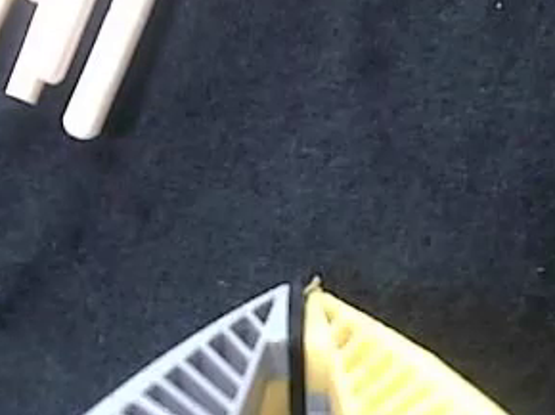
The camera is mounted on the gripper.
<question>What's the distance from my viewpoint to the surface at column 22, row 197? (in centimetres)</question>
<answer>Around 17 centimetres</answer>
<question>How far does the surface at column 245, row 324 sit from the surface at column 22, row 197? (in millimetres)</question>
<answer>Around 61 millimetres</answer>
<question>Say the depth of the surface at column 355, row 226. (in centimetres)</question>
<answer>Around 15 centimetres</answer>
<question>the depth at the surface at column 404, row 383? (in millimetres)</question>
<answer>Around 108 millimetres</answer>
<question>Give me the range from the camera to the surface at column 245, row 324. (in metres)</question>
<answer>Around 0.13 metres</answer>
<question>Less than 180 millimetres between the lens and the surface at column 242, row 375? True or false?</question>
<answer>True</answer>
